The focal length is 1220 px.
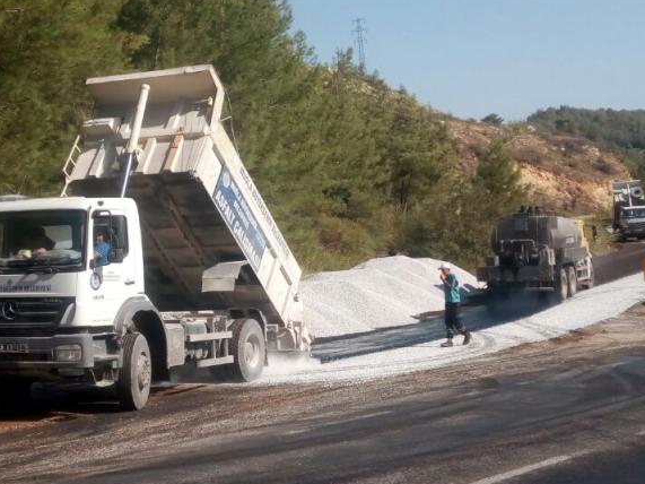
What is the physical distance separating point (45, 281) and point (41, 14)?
1186cm

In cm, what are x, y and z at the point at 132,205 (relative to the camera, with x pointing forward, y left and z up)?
(1550, 244, 47)

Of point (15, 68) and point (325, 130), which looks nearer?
point (15, 68)

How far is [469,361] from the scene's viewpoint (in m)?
20.1

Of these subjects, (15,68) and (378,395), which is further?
(15,68)

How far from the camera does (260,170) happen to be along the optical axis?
34.0 meters

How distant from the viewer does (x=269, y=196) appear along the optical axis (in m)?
35.0

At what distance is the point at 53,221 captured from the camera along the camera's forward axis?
14707 millimetres

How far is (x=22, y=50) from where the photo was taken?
2482 cm

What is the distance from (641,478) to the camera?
32.7ft

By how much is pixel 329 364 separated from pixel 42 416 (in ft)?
20.4

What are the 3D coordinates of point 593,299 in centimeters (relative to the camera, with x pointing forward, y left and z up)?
(3312, -719, -151)

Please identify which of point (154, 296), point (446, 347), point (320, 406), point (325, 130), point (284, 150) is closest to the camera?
point (320, 406)

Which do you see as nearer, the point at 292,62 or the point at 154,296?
the point at 154,296

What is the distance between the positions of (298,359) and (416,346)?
3.64 metres

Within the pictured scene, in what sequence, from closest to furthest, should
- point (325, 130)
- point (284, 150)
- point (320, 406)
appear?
point (320, 406), point (284, 150), point (325, 130)

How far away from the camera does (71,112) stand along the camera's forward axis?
25.7 meters

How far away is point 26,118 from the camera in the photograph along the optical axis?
2463 cm

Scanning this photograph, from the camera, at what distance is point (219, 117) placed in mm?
16715

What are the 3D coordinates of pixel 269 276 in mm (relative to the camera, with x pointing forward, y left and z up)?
(18338, 807, -517)

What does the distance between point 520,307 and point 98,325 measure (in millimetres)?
20674

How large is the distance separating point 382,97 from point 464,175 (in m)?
7.43

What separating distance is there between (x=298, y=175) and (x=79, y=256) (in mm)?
23286
